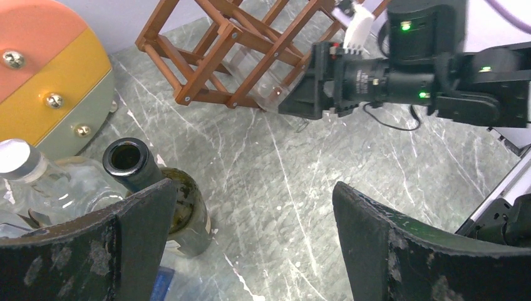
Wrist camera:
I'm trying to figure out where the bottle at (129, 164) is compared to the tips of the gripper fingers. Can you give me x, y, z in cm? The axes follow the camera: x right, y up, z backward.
(-8.5, 0.9, -3.2)
